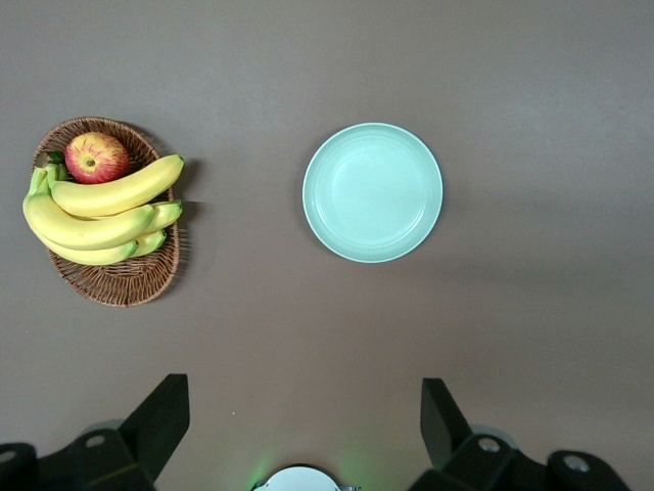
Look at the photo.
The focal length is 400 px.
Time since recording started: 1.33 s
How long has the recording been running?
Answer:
The recording has been running for 1.33 s.
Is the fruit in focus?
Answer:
Yes, it looks sharp
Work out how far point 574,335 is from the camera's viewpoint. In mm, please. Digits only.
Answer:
634
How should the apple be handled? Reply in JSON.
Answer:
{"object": "apple", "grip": "gentle, around the sides", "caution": "avoid squeezing hard enough to bruise it"}
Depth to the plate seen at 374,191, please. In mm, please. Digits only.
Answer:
579
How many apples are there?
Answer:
Just one
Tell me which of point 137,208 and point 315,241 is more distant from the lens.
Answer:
point 315,241
